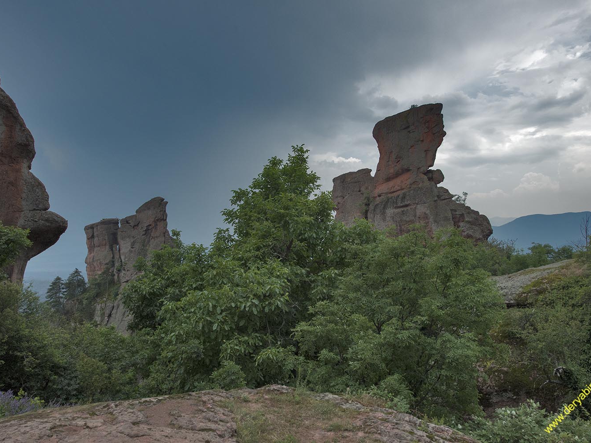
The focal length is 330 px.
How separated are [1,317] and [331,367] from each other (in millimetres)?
9805

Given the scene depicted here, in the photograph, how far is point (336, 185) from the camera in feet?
208

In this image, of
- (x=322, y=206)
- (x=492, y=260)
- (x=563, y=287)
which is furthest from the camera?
(x=492, y=260)

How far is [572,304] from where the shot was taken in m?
14.5

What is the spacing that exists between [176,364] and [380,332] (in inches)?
194

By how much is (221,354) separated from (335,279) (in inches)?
166

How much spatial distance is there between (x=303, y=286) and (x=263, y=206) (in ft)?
10.8

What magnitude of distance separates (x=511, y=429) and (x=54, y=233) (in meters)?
25.0

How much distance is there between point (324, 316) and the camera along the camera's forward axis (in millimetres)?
7719

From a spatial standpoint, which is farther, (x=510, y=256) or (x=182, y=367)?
(x=510, y=256)

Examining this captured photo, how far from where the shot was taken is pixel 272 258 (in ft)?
34.5

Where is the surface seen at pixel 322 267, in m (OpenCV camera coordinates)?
(1.01, 1.68, 11.96)

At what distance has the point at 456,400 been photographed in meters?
7.65

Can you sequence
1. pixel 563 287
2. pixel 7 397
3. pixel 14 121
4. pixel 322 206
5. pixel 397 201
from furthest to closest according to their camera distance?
pixel 397 201, pixel 14 121, pixel 563 287, pixel 322 206, pixel 7 397

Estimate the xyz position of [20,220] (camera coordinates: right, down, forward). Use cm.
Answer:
(-1656, -5, 1956)

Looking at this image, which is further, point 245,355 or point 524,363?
point 524,363

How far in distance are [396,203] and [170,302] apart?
43.9 m

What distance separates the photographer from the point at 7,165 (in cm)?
1958

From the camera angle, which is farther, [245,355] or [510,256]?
[510,256]

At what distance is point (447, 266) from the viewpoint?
758 cm

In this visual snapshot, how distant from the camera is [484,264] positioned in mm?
37663

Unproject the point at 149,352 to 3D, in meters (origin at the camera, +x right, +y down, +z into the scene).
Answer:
(-4.99, 4.46, 11.09)

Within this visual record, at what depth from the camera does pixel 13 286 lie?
1026 centimetres
